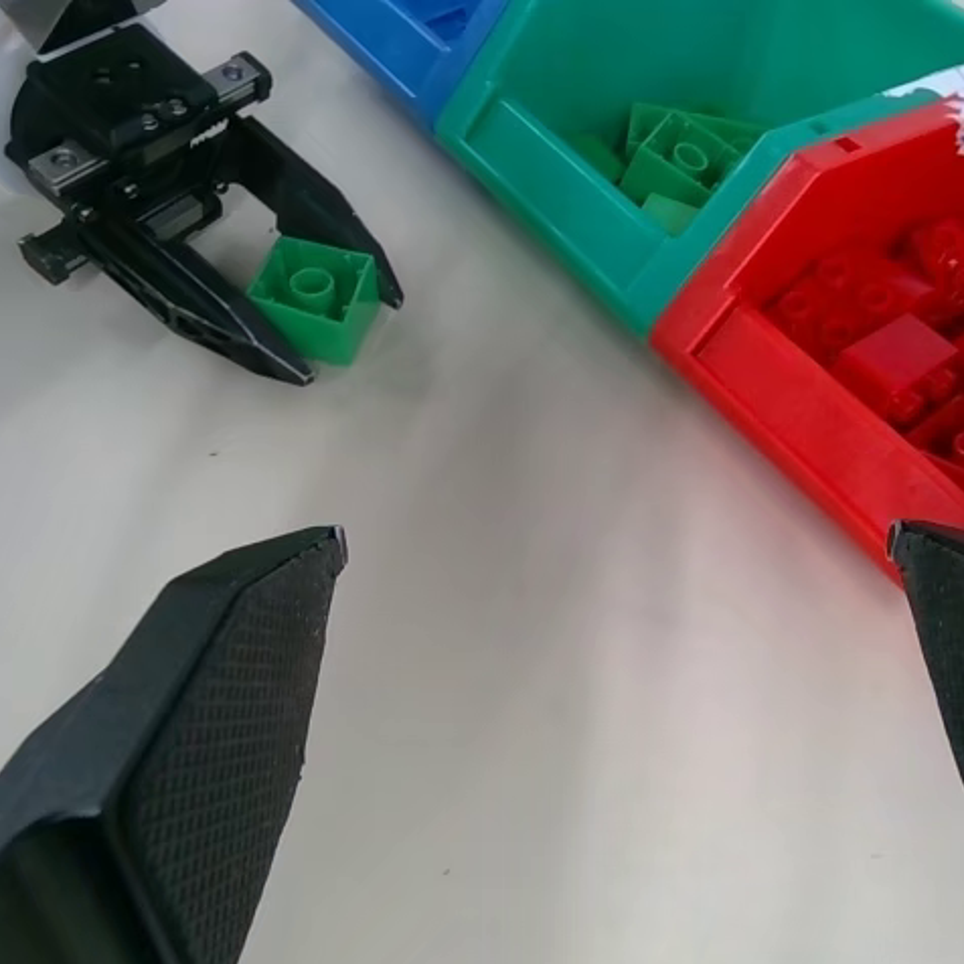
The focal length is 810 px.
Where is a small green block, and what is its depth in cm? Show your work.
Location: (318, 292)
Edges: (263, 267), (370, 324)
Size in the image = √((370 - 263)² + (324 - 267)²) = 121 px
True size ≈ 3.4 cm
Depth = focal length × true size / size in the image = 810 × 3.4 / 121 = 22.8 cm
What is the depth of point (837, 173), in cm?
21.8
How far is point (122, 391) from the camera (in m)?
0.238
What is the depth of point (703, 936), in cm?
17.0
